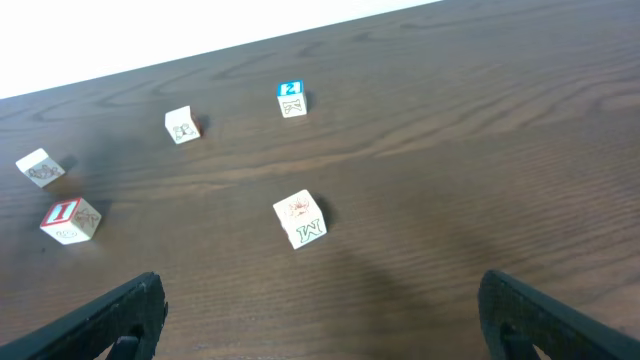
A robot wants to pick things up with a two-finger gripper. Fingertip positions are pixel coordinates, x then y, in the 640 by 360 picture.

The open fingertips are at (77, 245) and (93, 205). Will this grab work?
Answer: Yes

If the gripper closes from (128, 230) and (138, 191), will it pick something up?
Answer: No

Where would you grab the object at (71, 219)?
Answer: [[63, 258], [95, 197]]

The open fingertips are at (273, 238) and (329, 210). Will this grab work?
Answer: Yes

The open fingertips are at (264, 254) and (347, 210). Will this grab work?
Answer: Yes

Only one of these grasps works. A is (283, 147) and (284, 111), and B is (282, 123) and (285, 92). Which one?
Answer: B

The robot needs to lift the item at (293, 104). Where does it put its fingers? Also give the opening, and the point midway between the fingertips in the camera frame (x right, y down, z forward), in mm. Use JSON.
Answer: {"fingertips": [[267, 109], [322, 100]], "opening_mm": 67, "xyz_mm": [-27, -88, 390]}

